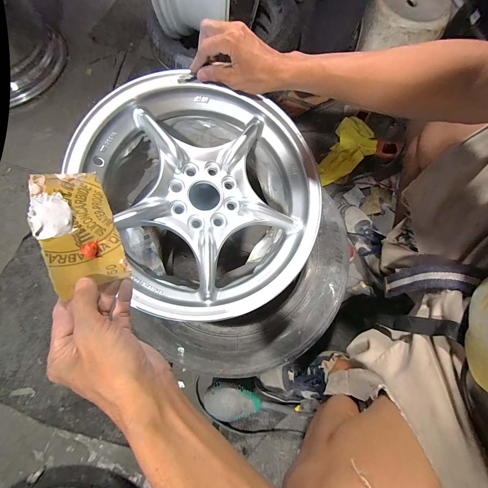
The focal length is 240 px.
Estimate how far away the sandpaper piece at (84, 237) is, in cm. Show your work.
Edges: (56, 174), (98, 285)
True size ≈ 11.5 cm
Apparent size = sqrt((98 - 56)^2 + (285 - 174)^2) = 119 px
Distance from the camera = focal length * true size / apparent size = 240 * 11.5 / 119 = 23.2 cm
